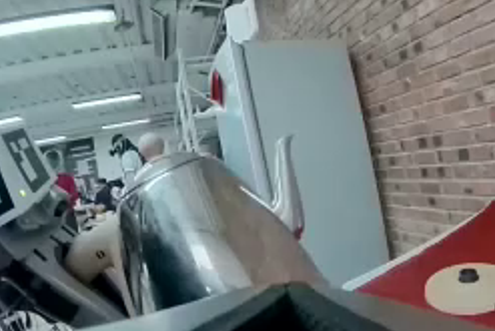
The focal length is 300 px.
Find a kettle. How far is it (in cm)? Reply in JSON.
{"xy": [195, 235], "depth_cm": 19.2}
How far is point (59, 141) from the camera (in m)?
3.878
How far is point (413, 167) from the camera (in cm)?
117.7
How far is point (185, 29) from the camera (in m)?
3.055
